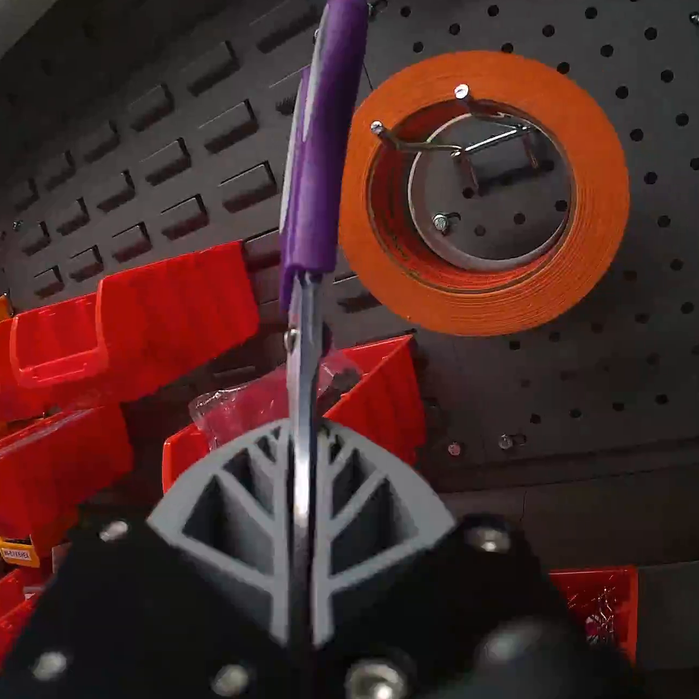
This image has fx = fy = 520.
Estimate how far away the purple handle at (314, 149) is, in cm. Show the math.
Physical size ≈ 1.4 cm
Edge pixels: (289, 146), (345, 154)
Size in pixels = √((345 − 289)² + (154 − 146)²) = 57 px
Distance = focal length × physical size / size in pixels = 520 × 1.4 / 57 = 12.8 cm
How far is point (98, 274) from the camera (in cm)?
52.1
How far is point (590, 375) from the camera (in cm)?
30.8
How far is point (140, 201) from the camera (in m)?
0.474
